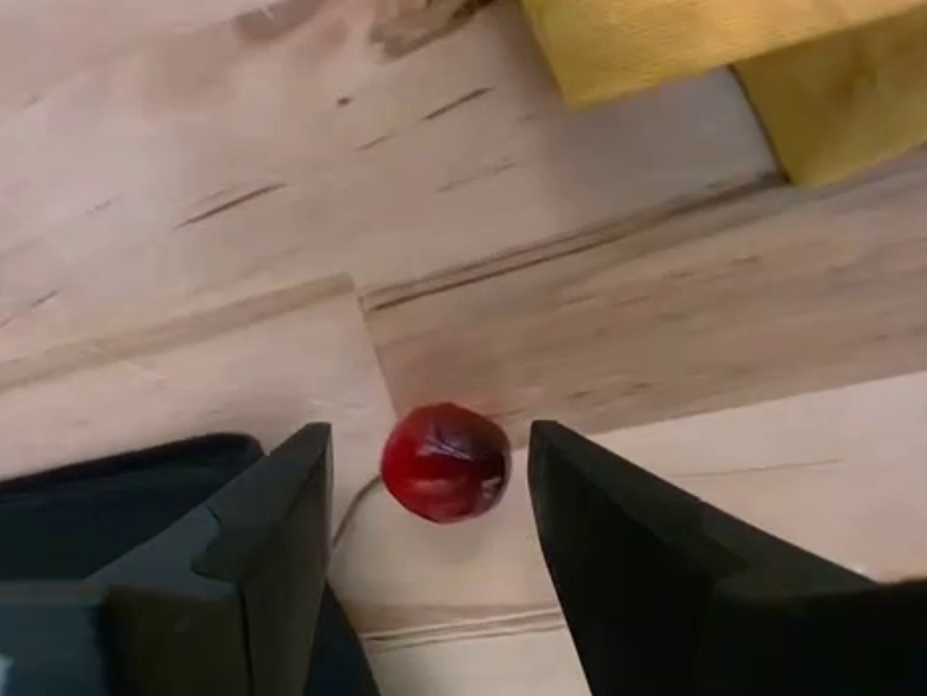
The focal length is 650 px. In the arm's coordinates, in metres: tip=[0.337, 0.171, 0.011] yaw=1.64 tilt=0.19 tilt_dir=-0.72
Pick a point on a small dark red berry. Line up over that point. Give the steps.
Small dark red berry: at (444, 463)
Going straight down, the gripper lands at: (441, 444)
Gap right in the picture ≈ 0.001 m
Gap up in the picture ≈ -0.002 m
Picture right, in the arm's axes = (cos(yaw), sin(yaw)) = (cos(1.64), sin(1.64)) = (-0.069, 0.998)
Picture up, in the arm's axes = (-sin(yaw), cos(yaw)) = (-0.998, -0.069)
Move = gap right × picture right + gap up × picture up = 0.001 × (-0.069, 0.998) + (-0.002) × (-0.998, -0.069) = (0.002, 0.001) m
New position = tip + move = (0.337, 0.171) + (0.002, 0.001) = (0.339, 0.172) m
Distance to move = √(0.002² + 0.001²) = 0.002 m
Lined up before the move (within 0.02 m)? 0.002 < 0.02, so yes
